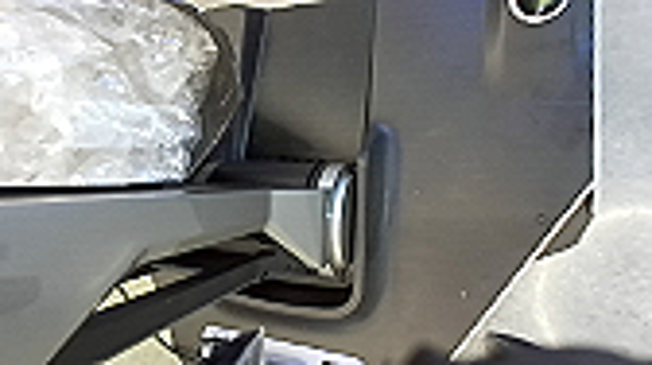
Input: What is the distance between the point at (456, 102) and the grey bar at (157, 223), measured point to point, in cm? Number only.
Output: 32.5
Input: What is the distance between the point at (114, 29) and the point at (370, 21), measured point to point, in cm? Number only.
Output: 31.7
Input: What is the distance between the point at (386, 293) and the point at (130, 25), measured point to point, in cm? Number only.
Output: 33.4
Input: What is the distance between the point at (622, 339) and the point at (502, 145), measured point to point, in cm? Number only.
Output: 44.2
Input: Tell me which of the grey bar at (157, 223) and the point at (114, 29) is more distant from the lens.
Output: point at (114, 29)
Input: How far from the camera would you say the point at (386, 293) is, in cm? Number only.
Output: 37.9
